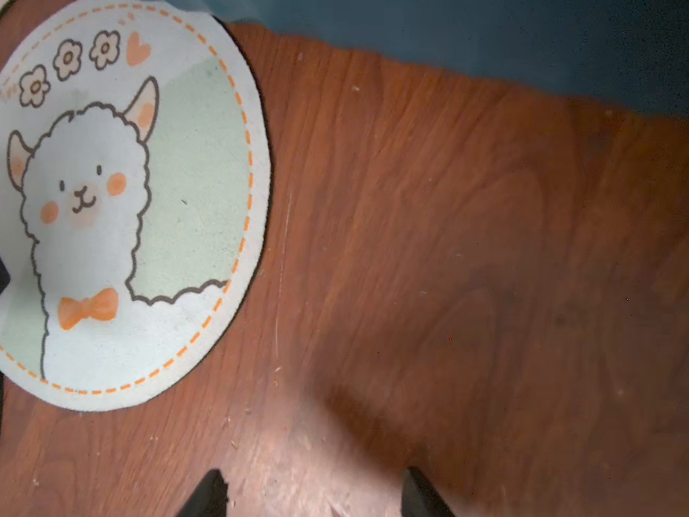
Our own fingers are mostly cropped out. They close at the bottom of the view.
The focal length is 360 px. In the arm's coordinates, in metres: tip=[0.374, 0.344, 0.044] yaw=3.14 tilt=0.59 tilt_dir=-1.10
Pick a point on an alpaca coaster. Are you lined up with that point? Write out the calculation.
Alpaca coaster: pixel (115, 187)
Spot straight below the gripper: (345, 450)
Gap right in the image ≈ -0.098 m
Gap up in the image ≈ 0.093 m
Image right, in the arm's axes = (cos(yaw), sin(yaw)) = (cos(3.14), sin(3.14)) = (-1.000, 0.002)
Image up, in the arm's axes = (-sin(yaw), cos(yaw)) = (-0.002, -1.000)
Move = gap right · image right + gap up · image up = -0.098 · (-1.000, 0.002) + 0.093 · (-0.002, -1.000) = (0.098, -0.093) m
Target = tip + move = (0.374, 0.344) + (0.098, -0.093) = (0.472, 0.251) m
Length of the move = √(0.098² + (-0.093)²) = 0.135 m
Lined up (within 0.02 m)? 0.135 ≥ 0.02, so no
